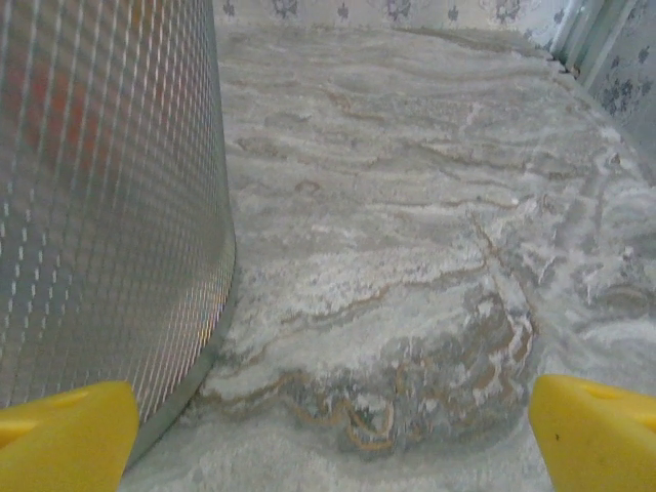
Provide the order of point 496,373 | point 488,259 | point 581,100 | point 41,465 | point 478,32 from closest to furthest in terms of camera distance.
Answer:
point 41,465 → point 496,373 → point 488,259 → point 581,100 → point 478,32

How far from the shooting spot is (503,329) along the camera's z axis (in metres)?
0.178

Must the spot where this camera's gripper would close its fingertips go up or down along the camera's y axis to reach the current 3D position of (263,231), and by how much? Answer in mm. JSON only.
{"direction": "up", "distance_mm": 44}

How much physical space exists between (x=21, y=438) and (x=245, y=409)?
0.294 feet

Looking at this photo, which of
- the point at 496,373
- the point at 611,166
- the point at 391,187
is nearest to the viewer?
the point at 496,373

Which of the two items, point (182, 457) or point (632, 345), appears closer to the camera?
point (182, 457)

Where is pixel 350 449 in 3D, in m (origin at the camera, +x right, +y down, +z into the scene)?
(0.007, 0.073, 0.143)

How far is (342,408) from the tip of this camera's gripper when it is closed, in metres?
0.065

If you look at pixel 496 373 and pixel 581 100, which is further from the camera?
pixel 581 100

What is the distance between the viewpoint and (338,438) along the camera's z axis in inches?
5.70

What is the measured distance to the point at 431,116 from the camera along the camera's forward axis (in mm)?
301

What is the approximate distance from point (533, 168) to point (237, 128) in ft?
0.664

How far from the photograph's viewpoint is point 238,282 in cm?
19.0

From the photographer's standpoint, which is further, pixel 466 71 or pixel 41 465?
pixel 466 71

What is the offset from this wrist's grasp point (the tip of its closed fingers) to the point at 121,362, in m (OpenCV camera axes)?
(-0.061, -0.002, 0.022)

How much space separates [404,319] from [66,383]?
12.8cm

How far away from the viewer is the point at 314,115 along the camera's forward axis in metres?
0.296

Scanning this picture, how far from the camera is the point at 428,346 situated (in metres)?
0.171

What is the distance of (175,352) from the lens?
5.32 inches

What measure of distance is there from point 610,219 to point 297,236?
0.182 meters

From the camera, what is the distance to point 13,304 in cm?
8.1

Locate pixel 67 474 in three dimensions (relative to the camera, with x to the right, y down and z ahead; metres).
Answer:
(-0.047, 0.041, 0.071)

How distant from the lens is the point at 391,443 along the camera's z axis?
14.4 centimetres

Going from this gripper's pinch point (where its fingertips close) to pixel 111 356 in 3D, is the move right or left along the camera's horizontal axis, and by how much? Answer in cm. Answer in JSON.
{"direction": "left", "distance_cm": 6.2}

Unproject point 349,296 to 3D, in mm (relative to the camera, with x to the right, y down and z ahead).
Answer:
(9, 23, 187)

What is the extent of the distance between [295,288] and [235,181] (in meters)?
0.088

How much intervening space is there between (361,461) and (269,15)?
419mm
